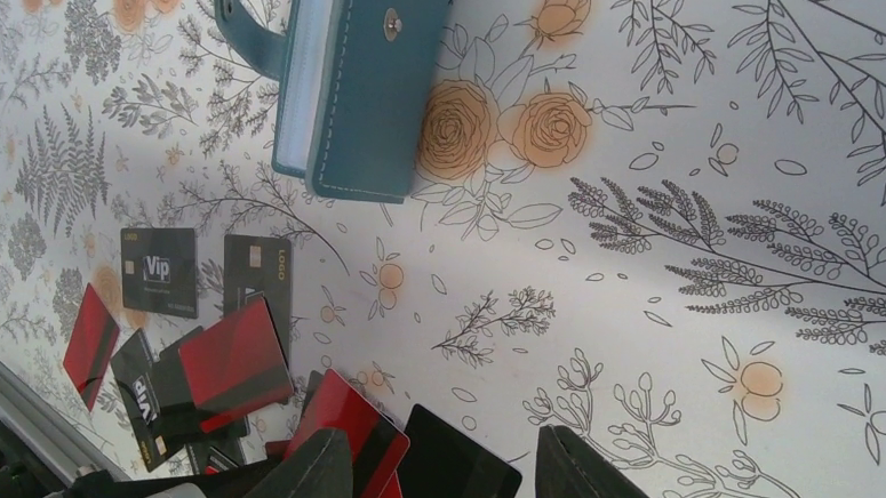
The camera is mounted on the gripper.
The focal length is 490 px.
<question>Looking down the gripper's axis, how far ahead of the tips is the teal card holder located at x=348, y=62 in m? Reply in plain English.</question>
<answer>About 0.093m.</answer>
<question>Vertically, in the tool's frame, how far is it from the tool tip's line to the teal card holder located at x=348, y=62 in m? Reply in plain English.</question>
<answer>Looks like 0.067m up.</answer>
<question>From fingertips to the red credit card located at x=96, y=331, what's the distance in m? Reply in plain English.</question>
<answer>Close to 0.361m.</answer>
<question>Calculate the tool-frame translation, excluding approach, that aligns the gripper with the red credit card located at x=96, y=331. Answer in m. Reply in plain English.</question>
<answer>Move 0.258m left and 0.115m down.</answer>
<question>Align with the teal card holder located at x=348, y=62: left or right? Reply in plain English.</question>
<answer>Left, I think.</answer>
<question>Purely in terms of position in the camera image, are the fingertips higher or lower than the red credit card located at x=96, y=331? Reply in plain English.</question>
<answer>The fingertips are lower in the camera image.</answer>
